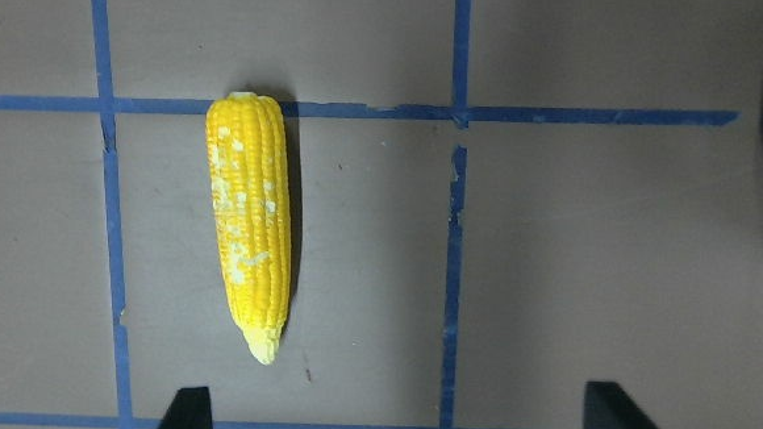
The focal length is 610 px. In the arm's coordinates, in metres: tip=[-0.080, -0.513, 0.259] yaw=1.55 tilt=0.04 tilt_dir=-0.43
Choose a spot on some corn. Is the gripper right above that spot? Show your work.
Corn: at (246, 144)
Where the gripper would land: (373, 204)
Error right in the image ≈ -0.075 m
Error up in the image ≈ 0.048 m
Image right, in the arm's axes = (cos(yaw), sin(yaw)) = (cos(1.55), sin(1.55)) = (0.021, 1.000)
Image up, in the arm's axes = (-sin(yaw), cos(yaw)) = (-1.000, 0.021)
Move = error right × image right + error up × image up = -0.075 × (0.021, 1.000) + 0.048 × (-1.000, 0.021) = (-0.050, -0.074) m
Goal = tip + move = (-0.080, -0.513) + (-0.050, -0.074) = (-0.130, -0.587) m
Length of the move = √((-0.050)² + (-0.074)²) = 0.089 m
Lined up (within 0.02 m)? 0.089 ≥ 0.02, so no
